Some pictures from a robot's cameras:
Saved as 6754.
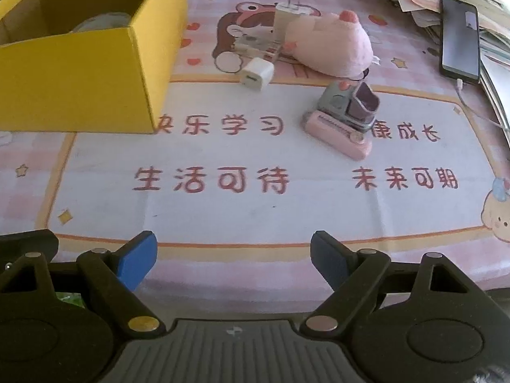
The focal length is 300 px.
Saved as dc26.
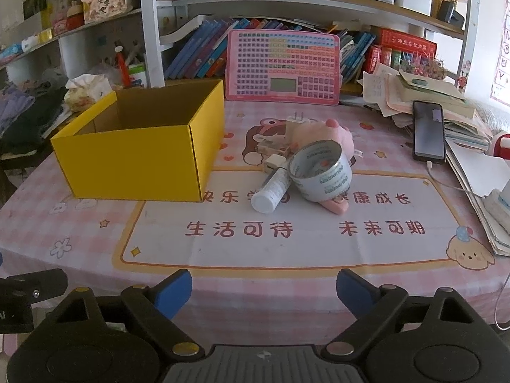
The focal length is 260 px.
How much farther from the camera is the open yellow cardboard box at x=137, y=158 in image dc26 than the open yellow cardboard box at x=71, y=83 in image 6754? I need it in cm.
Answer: 8.5 cm
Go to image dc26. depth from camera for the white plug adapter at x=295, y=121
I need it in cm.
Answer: about 46.1 cm
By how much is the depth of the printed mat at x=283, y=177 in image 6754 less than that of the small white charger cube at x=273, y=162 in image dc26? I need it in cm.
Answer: 13.4 cm
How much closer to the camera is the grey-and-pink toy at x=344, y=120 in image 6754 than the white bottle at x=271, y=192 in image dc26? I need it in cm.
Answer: 5.1 cm
